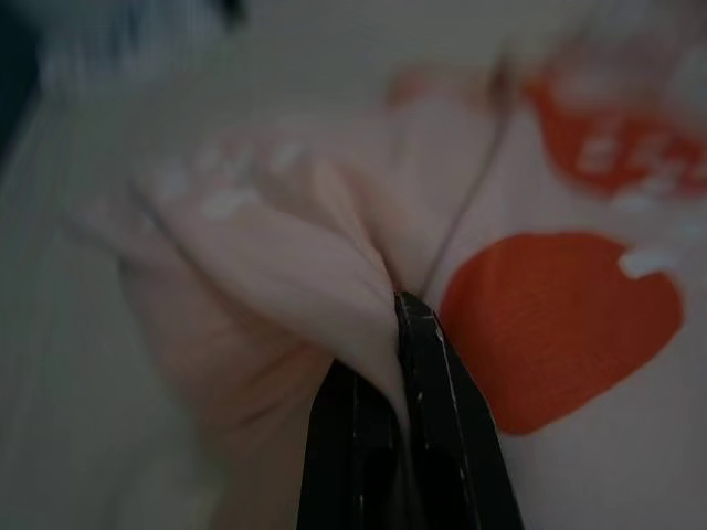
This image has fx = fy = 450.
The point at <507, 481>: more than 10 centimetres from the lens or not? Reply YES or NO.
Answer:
NO
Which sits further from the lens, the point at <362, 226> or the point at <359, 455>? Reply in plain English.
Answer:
The point at <362, 226> is the more distant one.
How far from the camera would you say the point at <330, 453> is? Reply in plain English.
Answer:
Approximately 6.8 centimetres.
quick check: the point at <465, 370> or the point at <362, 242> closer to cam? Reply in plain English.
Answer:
The closer one is the point at <465, 370>.
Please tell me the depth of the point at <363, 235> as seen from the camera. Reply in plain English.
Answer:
The point at <363, 235> sits about 11.8 centimetres away.
